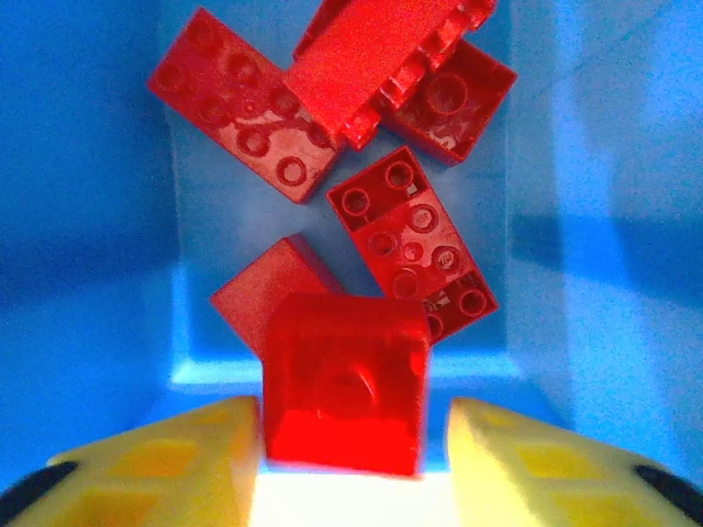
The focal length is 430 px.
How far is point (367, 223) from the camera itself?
139mm

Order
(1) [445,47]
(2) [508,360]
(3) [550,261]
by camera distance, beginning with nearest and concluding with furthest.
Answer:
1. (1) [445,47]
2. (3) [550,261]
3. (2) [508,360]

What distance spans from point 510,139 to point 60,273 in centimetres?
14.5

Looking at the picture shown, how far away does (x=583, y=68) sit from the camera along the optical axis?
109 mm

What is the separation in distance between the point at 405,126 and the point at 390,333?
0.083 metres

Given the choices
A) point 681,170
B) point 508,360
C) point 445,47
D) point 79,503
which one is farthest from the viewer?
point 508,360

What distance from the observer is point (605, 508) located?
2.33 inches

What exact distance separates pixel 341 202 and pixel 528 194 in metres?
0.064

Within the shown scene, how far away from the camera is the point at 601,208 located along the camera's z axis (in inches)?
4.06

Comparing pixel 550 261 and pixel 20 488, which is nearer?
pixel 20 488

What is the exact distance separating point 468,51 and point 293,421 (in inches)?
4.51

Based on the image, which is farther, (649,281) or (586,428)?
(586,428)

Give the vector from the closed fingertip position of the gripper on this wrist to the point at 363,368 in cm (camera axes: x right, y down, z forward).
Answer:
(0.1, -1.5, -1.5)

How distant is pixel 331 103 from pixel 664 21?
0.222 feet

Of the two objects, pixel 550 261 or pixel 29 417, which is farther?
pixel 550 261

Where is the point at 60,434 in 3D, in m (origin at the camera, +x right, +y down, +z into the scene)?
(-0.066, 0.039, 0.098)

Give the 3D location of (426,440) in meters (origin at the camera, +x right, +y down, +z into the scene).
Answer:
(0.022, 0.051, 0.124)

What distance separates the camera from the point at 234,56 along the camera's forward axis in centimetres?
13.4

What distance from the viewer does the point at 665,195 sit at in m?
0.082

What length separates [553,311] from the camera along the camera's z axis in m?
0.131

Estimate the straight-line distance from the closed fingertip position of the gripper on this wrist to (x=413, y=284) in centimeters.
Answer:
5.9

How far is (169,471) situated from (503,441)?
56 millimetres

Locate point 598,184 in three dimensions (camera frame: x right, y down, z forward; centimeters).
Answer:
(6.1, -1.9, 10.4)

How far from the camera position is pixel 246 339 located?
13.4 cm

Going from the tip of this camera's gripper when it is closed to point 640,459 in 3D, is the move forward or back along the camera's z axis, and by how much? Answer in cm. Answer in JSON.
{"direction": "back", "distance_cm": 2.8}

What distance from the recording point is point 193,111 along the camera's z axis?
0.136m

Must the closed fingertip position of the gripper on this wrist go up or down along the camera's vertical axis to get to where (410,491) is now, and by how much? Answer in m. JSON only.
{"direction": "down", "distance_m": 0.061}
